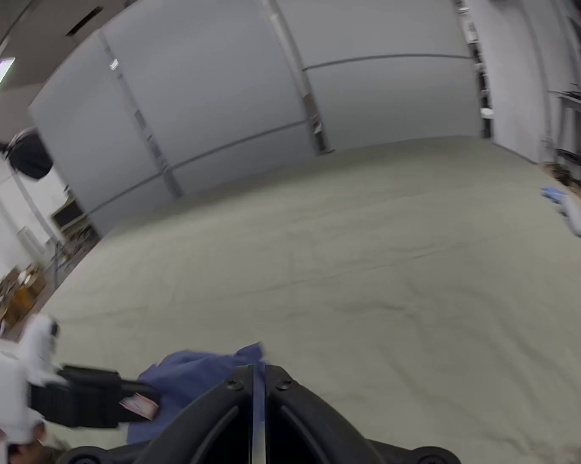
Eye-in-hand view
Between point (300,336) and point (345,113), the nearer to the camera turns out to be point (300,336).
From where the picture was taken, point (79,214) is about 279 centimeters away.
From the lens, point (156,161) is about 143 centimeters away.
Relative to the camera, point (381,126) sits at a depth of 134 centimeters.
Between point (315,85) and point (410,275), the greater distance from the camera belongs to point (315,85).
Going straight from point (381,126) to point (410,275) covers 126 centimeters.
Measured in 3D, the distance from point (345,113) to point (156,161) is 124 centimeters.
